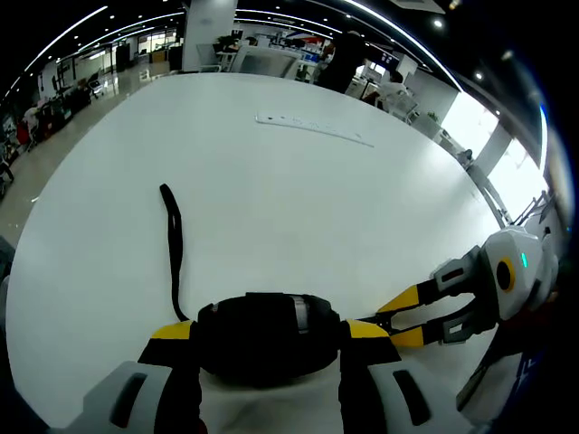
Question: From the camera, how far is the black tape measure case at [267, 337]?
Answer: Seen from the camera, the black tape measure case at [267, 337] lies at a depth of 7.7 centimetres.

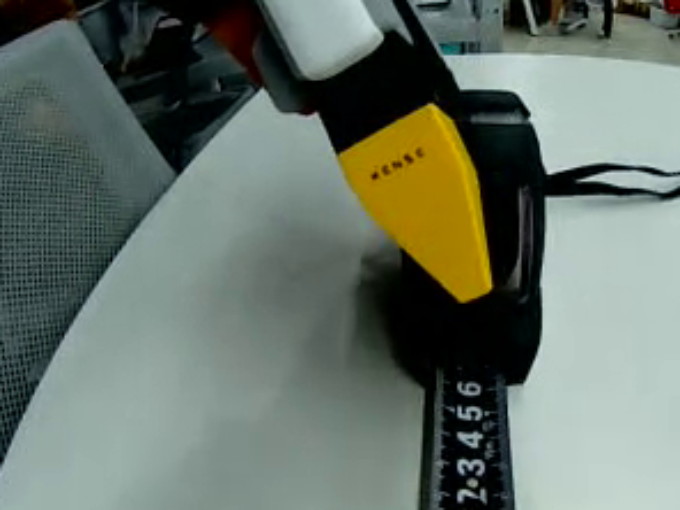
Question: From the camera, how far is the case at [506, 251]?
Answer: Seen from the camera, the case at [506, 251] lies at a depth of 13.8 centimetres.

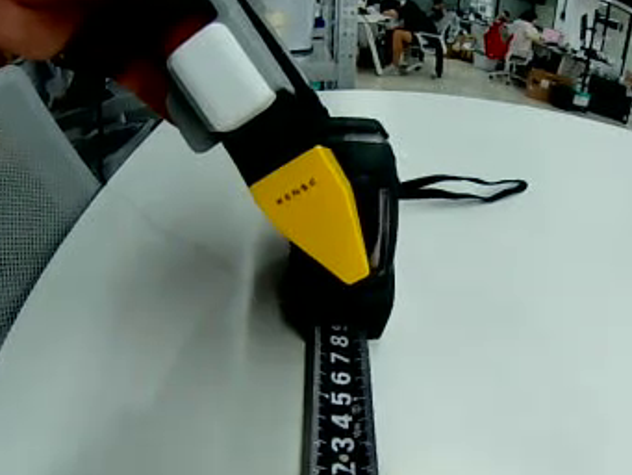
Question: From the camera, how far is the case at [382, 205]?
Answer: Seen from the camera, the case at [382, 205] lies at a depth of 16.0 centimetres.

